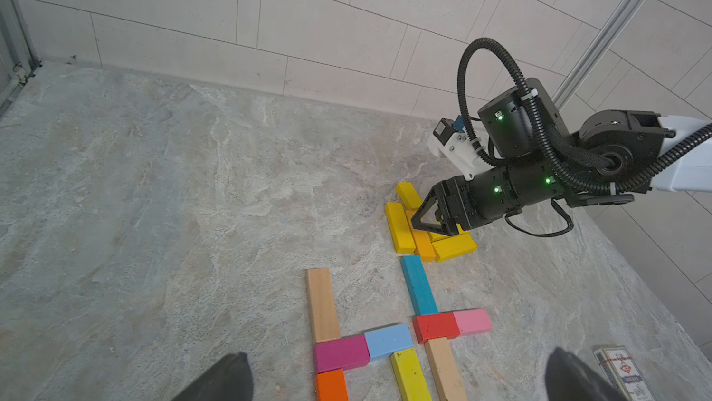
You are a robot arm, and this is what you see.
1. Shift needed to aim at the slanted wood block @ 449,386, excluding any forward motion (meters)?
right 0.058 m and down 0.280 m
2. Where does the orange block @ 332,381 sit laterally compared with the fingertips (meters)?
left 0.069 m
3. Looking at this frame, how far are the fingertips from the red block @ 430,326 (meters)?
0.349 m
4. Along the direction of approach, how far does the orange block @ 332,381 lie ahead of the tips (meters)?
0.143 m
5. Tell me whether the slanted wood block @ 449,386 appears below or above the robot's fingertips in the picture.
below
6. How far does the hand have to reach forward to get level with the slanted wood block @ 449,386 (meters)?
0.171 m
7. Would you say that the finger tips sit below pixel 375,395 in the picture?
no
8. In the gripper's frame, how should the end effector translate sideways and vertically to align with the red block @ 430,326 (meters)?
right 0.040 m and down 0.258 m
